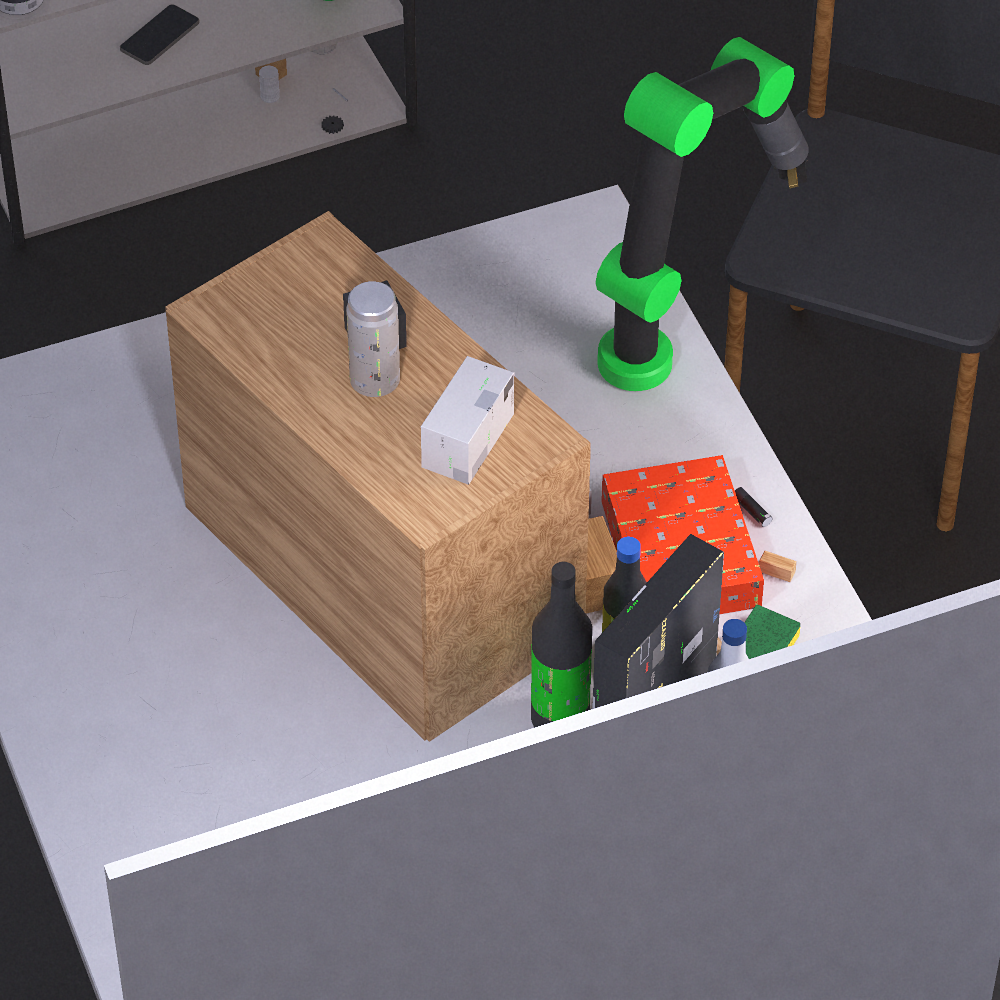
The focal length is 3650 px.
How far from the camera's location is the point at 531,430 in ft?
14.85

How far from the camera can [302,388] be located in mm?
4572

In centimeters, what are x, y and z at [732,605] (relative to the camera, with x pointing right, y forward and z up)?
(30.7, 482.9, -13.9)

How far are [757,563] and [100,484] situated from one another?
0.91 meters

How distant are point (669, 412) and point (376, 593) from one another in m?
0.67

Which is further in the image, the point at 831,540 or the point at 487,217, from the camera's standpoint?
the point at 487,217

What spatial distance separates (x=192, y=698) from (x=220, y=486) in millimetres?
286

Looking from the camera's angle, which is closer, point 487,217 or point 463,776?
point 463,776

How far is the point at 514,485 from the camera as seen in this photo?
4.47 metres

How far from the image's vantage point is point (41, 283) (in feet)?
20.81

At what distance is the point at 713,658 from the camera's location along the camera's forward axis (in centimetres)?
465.5

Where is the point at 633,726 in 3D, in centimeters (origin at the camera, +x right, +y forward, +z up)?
(14.8, 404.4, -25.1)

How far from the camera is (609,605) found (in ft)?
15.35

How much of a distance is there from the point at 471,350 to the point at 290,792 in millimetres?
608

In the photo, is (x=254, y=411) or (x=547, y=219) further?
(x=547, y=219)

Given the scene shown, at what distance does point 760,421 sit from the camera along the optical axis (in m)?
6.14

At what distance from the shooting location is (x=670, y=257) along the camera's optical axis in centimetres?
638.5
